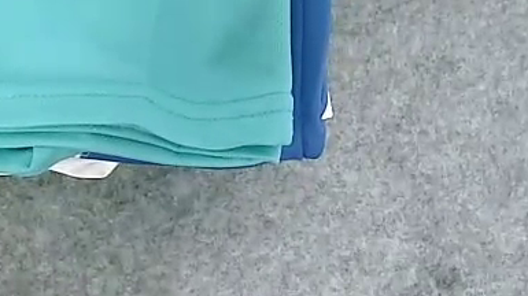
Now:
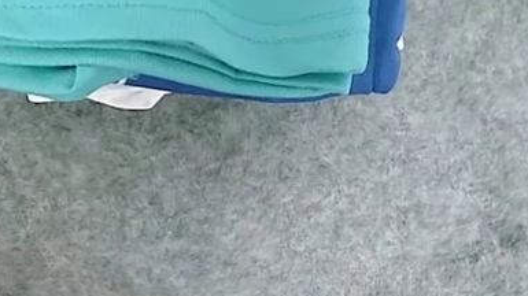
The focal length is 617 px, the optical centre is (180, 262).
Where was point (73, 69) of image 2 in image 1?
[30, 150]
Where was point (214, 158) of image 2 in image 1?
[167, 218]
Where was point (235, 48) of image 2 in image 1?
[175, 127]
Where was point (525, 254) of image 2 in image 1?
[461, 294]
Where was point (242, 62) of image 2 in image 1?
[182, 138]
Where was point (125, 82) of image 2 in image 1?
[80, 156]
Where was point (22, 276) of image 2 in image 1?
out of view
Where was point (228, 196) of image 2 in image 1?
[182, 253]
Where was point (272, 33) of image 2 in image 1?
[207, 113]
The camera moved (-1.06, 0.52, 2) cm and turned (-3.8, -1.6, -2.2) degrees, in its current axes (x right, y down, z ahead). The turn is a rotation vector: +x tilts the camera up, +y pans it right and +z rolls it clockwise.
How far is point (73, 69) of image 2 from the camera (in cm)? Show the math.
Same point in image 1: (30, 150)
Lens distortion: small
Corrected for the turn = (30, 150) rotated by (3.8, 1.6, 2.2) degrees = (51, 103)
Shift in y = 103 - 69 = 34 px
Pixels from centre = 103 - 262 = -159 px
Depth = (focal length * move down - pixels from centre * move ahead) / shift = (617 * 0.52 - (-159) * 2) / 34 = (320.84 - (-318)) / 34 = 638.84 / 34 = 18.8 cm
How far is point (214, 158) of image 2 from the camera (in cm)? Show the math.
Same point in image 1: (167, 218)
Lens distortion: small
Corrected for the turn = (167, 218) rotated by (3.8, 1.6, 2.2) degrees = (187, 176)
Shift in x = 187 - 214 = -27 px
Pixels from centre = 187 - 180 = 7 px
Depth = (focal length * move right - pixels from centre * move ahead) / shift = (617 * (-1.06) - 7 * 2) / (-27) = (-654.02 - 14) / (-27) = -668.02 / (-27) = 24.7 cm
